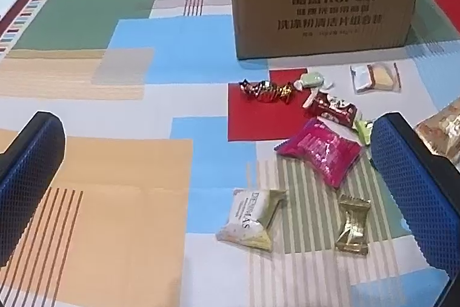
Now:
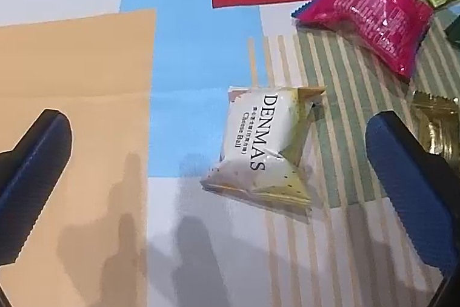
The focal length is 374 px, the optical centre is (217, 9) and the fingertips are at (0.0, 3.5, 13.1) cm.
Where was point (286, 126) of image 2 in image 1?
[262, 208]
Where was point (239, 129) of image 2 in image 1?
[237, 209]
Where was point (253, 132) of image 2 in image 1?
[245, 210]
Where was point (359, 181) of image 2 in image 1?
[302, 240]
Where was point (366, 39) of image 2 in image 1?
[314, 165]
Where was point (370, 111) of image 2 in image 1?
[314, 205]
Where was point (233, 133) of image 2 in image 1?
[234, 210]
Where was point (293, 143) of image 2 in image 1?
[265, 216]
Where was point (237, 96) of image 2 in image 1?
[238, 192]
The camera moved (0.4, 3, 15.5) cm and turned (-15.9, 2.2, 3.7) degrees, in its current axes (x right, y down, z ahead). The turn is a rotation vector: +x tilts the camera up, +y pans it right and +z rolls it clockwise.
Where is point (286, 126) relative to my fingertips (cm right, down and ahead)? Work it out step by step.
Match in image 1: (262, 208)
Lens distortion: too large to triangulate
Depth by eye ≈ 14.4 cm
Right of the camera ≈ 2.8 cm
Down from the camera ≈ 4.7 cm
From the fingertips = (right, down, depth) - fingertips = (2.8, 4.7, 14.4) - (0.0, 3.5, 13.1) = (2.8, 1.2, 1.3) cm
Would the fingertips close on that exact spot? maybe
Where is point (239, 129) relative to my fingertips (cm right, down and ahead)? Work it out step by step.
Match in image 1: (237, 209)
Lens distortion: too large to triangulate
Depth by eye ≈ 15.0 cm
Right of the camera ≈ 0.9 cm
Down from the camera ≈ 5.0 cm
From the fingertips = (right, down, depth) - fingertips = (0.9, 5.0, 15.0) - (0.0, 3.5, 13.1) = (0.9, 1.5, 1.9) cm
Would the fingertips close on that exact spot? no
